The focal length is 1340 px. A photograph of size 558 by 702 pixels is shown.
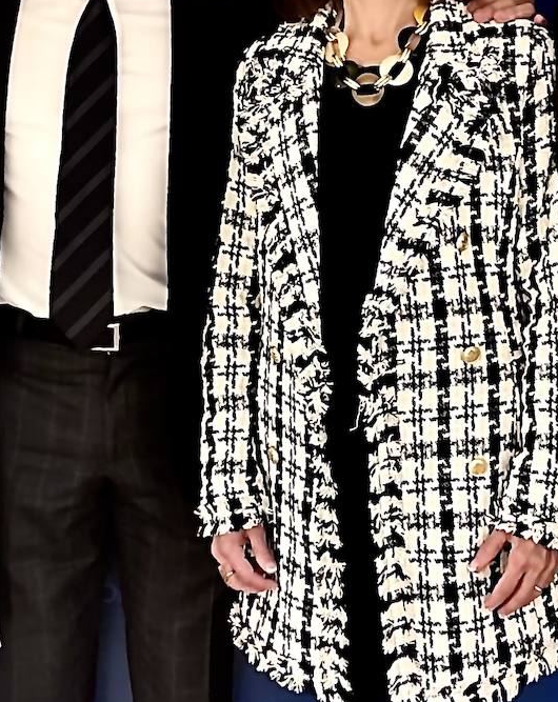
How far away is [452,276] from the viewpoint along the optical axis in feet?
5.97

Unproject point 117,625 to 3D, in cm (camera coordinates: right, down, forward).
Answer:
(-29, 50, 244)

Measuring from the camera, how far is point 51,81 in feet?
6.87

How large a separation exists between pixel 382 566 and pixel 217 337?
0.41 metres

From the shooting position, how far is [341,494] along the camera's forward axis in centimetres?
187

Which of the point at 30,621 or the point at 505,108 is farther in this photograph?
the point at 30,621

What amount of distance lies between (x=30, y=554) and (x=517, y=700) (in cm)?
94

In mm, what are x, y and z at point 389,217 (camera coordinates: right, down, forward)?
(151, -184, 1835)

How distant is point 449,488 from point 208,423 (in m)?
0.37

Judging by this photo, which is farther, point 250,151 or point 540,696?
point 540,696

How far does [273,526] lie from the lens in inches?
78.0

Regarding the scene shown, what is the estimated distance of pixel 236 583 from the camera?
202 centimetres

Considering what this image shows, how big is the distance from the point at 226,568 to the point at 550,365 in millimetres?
574

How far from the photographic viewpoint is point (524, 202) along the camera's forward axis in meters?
1.86

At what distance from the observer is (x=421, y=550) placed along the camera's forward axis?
1.84 metres

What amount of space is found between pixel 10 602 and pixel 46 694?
17 cm

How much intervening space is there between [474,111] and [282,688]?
1.14m

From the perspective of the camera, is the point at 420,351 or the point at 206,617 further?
the point at 206,617

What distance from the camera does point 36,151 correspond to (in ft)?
6.87

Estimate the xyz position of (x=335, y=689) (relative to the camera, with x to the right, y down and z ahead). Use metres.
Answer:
(0.08, 0.48, 1.90)

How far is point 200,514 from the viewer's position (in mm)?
1988
